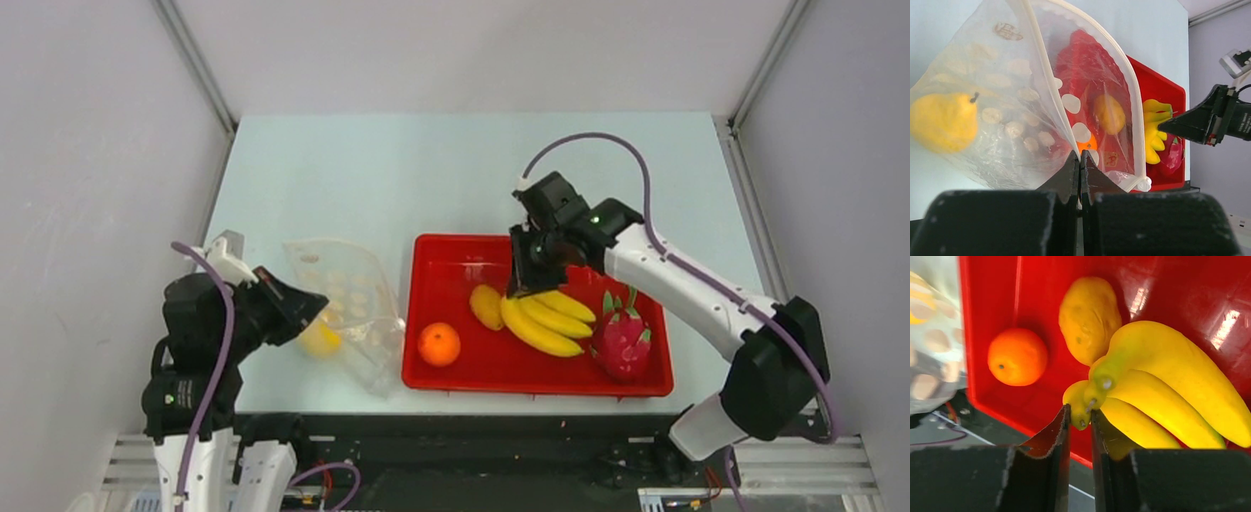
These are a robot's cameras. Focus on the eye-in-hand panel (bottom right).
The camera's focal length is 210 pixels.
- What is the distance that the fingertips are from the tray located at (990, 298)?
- 7.5 in
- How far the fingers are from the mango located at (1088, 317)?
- 4.0 in
